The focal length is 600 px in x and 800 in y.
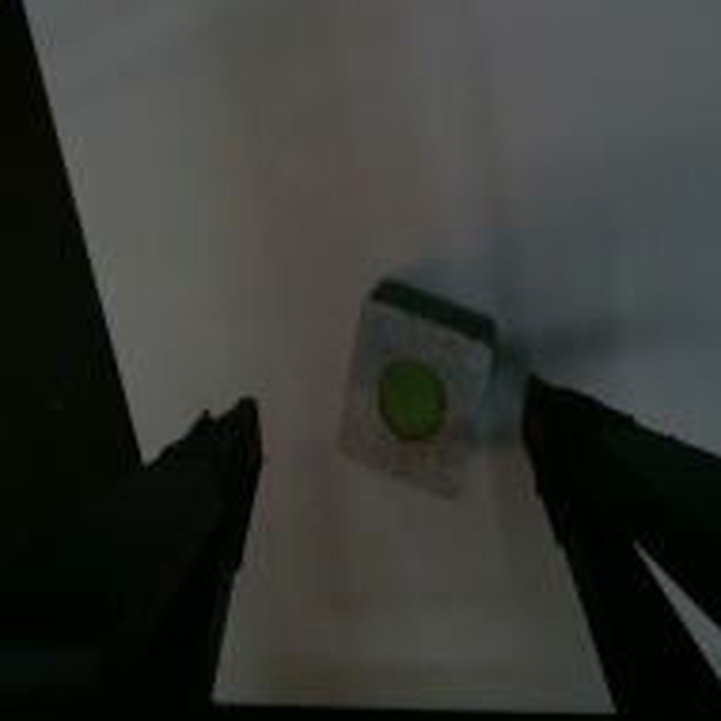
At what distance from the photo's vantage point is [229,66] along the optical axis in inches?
6.76

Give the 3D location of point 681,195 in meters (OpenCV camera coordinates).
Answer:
(0.080, -0.031, 0.146)

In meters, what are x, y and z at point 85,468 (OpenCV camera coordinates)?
(-0.100, 0.029, 0.217)

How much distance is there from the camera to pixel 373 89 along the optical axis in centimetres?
16.2

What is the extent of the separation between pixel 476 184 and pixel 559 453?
61mm

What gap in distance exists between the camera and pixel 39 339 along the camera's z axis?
21.1cm

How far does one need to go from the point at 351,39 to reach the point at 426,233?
1.75 inches

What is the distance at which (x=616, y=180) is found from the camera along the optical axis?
149 mm

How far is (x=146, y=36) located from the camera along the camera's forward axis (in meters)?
0.177

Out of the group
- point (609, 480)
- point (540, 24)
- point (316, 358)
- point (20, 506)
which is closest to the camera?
point (609, 480)

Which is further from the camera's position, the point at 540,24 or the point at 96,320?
the point at 96,320

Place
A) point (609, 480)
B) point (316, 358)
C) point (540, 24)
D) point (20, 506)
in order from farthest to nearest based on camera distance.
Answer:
point (20, 506), point (316, 358), point (540, 24), point (609, 480)

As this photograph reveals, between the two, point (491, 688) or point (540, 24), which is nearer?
point (540, 24)

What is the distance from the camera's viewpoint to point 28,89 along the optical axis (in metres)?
0.192

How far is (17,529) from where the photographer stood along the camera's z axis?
23.2 cm

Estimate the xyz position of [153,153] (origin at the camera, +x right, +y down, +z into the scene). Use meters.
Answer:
(-0.064, -0.048, 0.184)

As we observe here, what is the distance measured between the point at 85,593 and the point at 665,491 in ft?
0.272

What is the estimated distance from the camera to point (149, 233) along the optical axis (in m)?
0.190

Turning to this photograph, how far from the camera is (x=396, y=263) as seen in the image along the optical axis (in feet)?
0.557

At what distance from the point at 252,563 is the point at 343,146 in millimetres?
109

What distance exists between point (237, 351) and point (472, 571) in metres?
0.089

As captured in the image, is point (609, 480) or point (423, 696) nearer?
point (609, 480)

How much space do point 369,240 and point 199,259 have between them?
56mm
